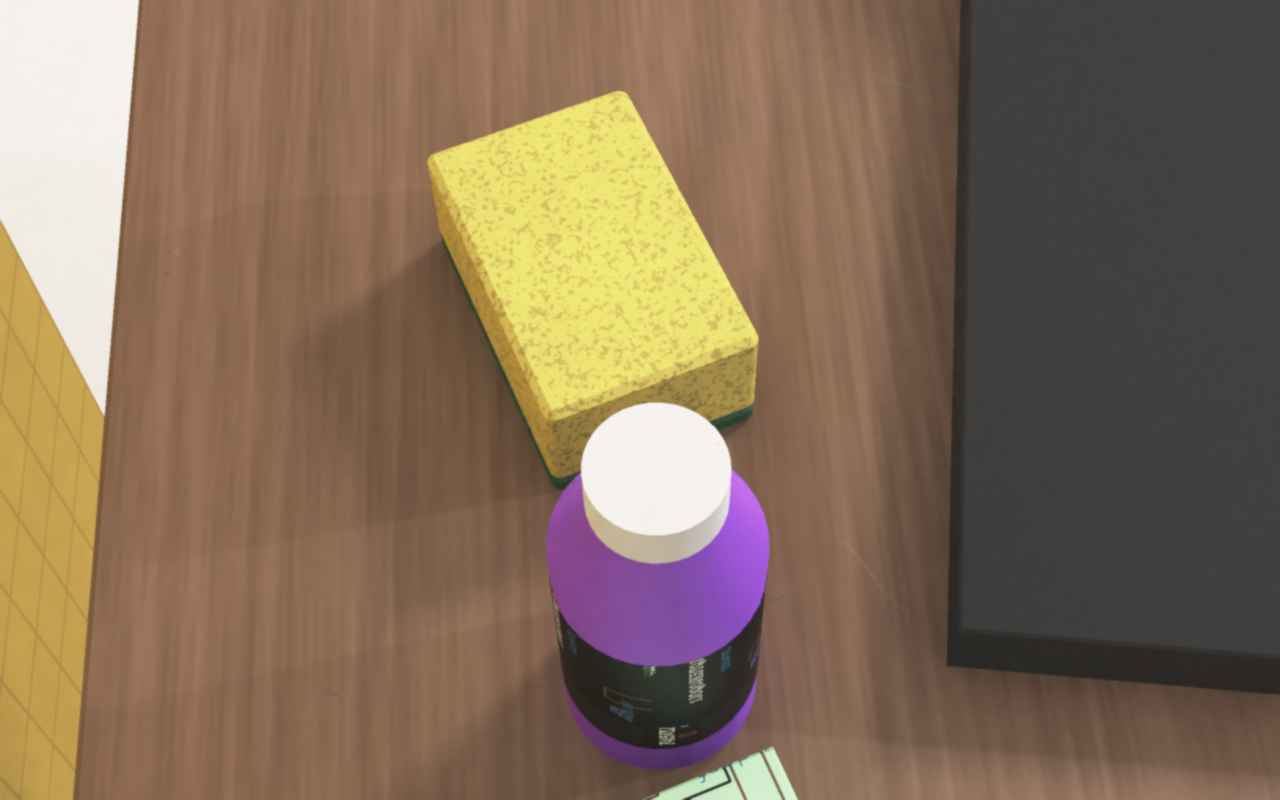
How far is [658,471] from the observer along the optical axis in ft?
1.250

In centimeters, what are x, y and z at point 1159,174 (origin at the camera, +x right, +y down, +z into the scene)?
(14.3, -6.2, 52.4)

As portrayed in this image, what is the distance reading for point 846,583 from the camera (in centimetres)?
49.1

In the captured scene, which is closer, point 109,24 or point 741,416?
point 741,416

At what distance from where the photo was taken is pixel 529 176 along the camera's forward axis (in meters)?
0.507

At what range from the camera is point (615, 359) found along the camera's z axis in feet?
1.570

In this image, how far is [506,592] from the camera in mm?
491

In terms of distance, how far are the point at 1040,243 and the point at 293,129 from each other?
22.1cm

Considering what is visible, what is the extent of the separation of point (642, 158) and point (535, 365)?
2.75 inches

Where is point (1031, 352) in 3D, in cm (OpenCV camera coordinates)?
(10.2, -1.2, 49.6)

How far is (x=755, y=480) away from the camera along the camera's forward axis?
506 mm

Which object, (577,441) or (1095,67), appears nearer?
(577,441)

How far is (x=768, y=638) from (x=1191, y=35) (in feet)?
0.716

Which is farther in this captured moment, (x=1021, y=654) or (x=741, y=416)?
(x=741, y=416)

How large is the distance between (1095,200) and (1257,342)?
0.059 meters

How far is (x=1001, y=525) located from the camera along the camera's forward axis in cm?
47.2

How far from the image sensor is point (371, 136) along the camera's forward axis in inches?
22.27

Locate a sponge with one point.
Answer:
(591,277)
